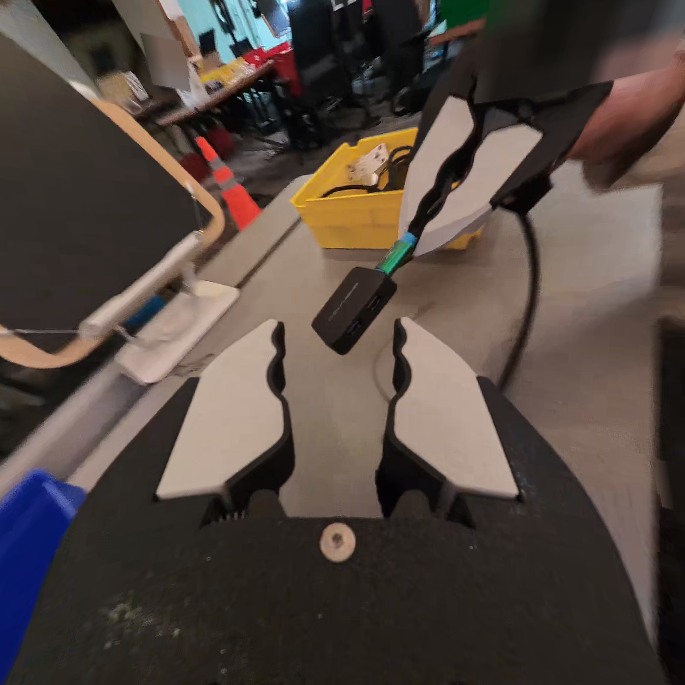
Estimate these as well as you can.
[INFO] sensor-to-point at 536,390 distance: 10.6 inches.
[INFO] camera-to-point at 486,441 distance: 2.8 inches.
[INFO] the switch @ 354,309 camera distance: 7.3 inches.
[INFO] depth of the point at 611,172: 8.7 inches.
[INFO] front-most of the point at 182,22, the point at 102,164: The point at 102,164.
